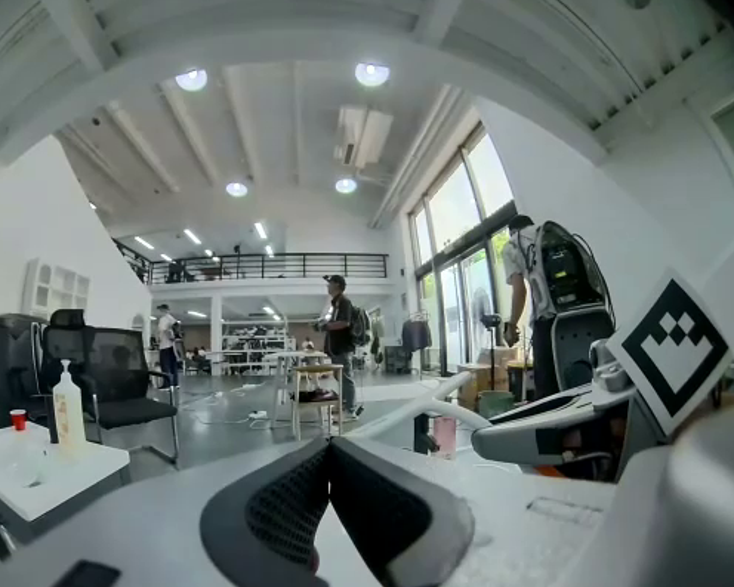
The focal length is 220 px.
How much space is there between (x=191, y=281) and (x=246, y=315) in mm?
1839

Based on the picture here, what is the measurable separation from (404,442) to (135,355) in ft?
7.439

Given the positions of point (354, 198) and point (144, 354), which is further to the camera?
point (354, 198)

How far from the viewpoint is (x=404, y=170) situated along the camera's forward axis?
4.753 m

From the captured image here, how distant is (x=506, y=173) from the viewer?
2787mm

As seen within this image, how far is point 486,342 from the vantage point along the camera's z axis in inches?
140.88

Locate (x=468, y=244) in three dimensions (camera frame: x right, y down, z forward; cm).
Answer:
(184.2, -90.5, 400.4)

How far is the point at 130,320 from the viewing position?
9.137 feet

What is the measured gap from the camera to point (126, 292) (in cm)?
275.2

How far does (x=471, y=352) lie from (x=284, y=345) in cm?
442.6

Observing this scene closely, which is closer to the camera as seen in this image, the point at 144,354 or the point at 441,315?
the point at 144,354

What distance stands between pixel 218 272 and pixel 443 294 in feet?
19.509

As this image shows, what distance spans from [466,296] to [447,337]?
986 millimetres

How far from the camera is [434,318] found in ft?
16.517

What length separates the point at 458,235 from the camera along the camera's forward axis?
171.87 inches

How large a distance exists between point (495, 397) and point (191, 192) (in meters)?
8.203

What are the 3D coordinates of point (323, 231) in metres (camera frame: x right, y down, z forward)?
(-1.209, -1.796, 6.267)

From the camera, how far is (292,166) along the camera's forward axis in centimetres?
553.1

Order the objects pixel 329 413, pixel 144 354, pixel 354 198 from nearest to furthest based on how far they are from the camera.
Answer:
pixel 144 354
pixel 329 413
pixel 354 198

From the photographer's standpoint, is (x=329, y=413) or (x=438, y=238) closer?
(x=329, y=413)

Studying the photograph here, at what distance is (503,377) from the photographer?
8.315 ft

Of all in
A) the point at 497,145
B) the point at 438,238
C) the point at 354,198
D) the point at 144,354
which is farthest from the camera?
the point at 354,198

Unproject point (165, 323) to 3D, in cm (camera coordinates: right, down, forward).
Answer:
(-369.6, 44.6, 311.0)
